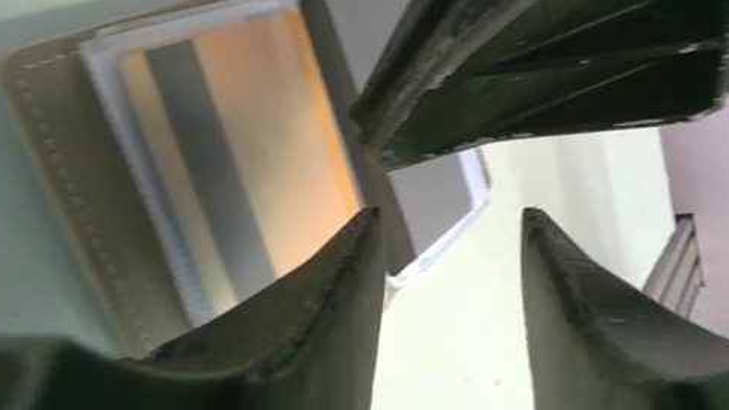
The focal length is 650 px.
Query: Is the credit cards at [238, 144] beyond where the jaws end up after a 30 mm advance along their pointing direction?
Result: No
Query: Lateral offset direction of the credit cards at [238, 144] relative to the TCP: left or right?
Result: Left
Query: Is the open wallet at [64, 158] to the gripper's left or to its right?
Result: Left
